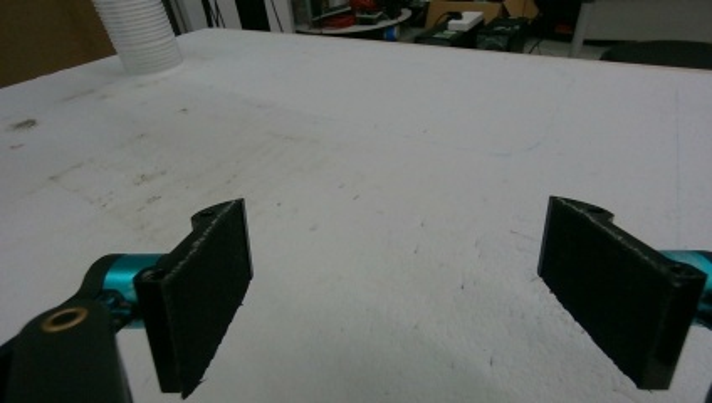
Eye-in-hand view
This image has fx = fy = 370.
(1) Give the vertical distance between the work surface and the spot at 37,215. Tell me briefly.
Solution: Its height is 0 millimetres.
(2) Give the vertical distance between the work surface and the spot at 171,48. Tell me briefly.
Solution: Its height is 20 millimetres.
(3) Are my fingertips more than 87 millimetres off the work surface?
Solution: no
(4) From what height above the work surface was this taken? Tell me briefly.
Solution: The camera is at 127 millimetres.
